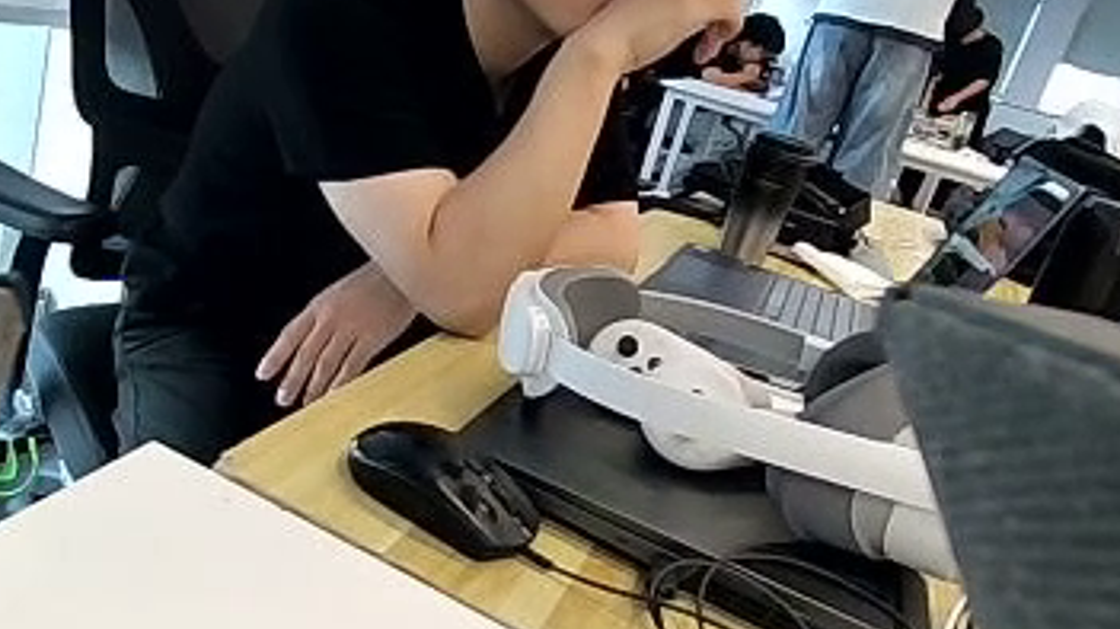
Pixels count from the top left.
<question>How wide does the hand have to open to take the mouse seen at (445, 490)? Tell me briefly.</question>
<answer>The width across the mouse seen at (445, 490) works out to 4.2 centimetres.</answer>
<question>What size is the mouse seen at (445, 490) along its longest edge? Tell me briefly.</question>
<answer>The span of the mouse seen at (445, 490) along its longest direction is 10.4 centimetres.</answer>
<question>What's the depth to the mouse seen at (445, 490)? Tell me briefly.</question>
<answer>In this image, the depth of the mouse seen at (445, 490) is roughly 47.6 centimetres.</answer>
